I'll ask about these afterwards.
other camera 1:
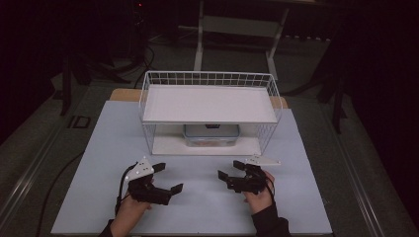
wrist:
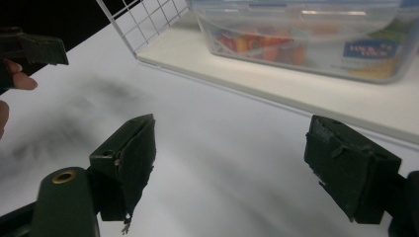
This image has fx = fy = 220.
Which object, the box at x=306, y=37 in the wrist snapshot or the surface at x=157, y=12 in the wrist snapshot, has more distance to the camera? surface at x=157, y=12 in the wrist snapshot
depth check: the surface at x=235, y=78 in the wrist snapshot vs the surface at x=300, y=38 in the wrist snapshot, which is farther surface at x=235, y=78 in the wrist snapshot
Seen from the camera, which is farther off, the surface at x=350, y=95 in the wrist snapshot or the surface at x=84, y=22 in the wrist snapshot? surface at x=84, y=22 in the wrist snapshot
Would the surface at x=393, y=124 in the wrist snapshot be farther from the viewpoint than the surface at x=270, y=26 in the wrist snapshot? no
